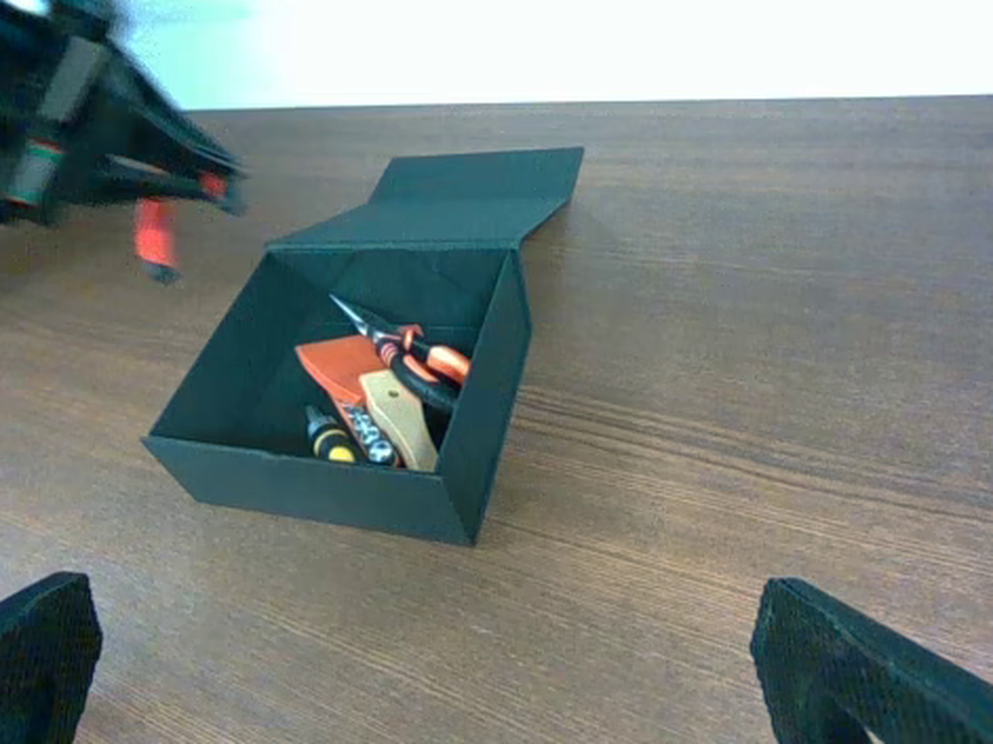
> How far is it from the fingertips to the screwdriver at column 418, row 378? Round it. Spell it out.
Thirty-eight centimetres
